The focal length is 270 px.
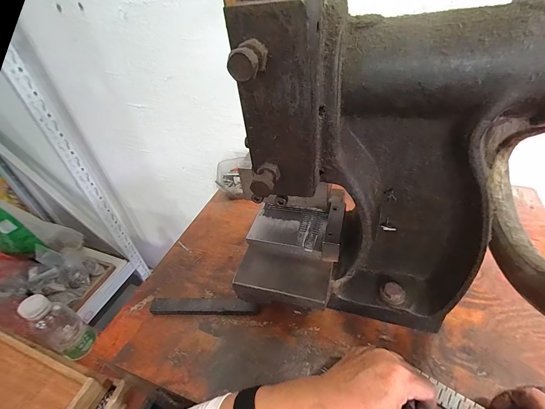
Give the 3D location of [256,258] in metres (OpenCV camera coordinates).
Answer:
(-0.020, 0.067, 0.339)

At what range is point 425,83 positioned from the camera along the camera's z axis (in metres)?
0.19

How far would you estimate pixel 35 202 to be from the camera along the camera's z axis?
110.3 centimetres

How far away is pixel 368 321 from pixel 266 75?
31.6cm

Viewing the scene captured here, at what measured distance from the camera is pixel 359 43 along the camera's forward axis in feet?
0.66

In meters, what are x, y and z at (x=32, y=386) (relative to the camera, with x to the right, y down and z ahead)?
(-0.389, 0.295, 0.446)

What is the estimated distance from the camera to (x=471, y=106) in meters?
0.19

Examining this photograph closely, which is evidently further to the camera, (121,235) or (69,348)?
(121,235)

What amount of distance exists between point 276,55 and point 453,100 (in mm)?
129

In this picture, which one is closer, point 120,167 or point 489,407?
point 489,407

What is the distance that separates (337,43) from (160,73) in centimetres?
61.5

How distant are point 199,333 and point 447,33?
39.7 centimetres

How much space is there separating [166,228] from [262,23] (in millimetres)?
1009

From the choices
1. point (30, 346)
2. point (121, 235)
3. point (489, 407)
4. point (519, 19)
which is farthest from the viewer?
point (121, 235)

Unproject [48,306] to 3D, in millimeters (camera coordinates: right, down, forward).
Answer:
(-400, 182, 491)

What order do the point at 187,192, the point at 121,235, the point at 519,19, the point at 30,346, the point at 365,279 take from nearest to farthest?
the point at 519,19 → the point at 365,279 → the point at 30,346 → the point at 187,192 → the point at 121,235

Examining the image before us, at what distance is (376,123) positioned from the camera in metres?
0.24

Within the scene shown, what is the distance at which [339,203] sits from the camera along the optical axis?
366mm

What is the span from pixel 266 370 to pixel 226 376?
46 mm

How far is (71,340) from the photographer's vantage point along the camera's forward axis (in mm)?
535

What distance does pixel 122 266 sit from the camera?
42.92 inches

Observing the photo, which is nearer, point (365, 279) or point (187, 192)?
point (365, 279)

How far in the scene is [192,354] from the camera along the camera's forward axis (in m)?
0.34
